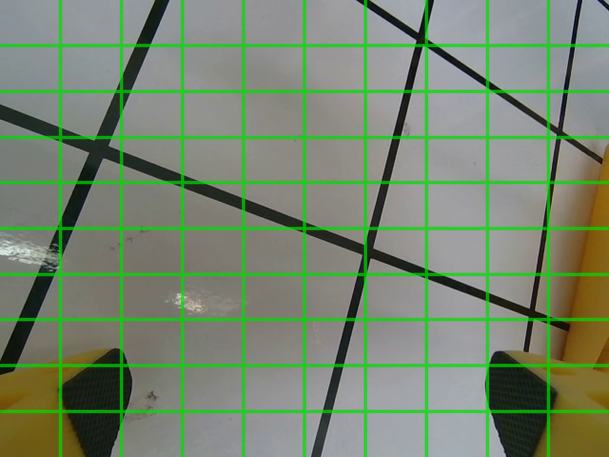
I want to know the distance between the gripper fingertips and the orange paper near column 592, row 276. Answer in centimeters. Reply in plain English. The gap between the jaw tips and the orange paper near column 592, row 276 is about 18.1 cm.
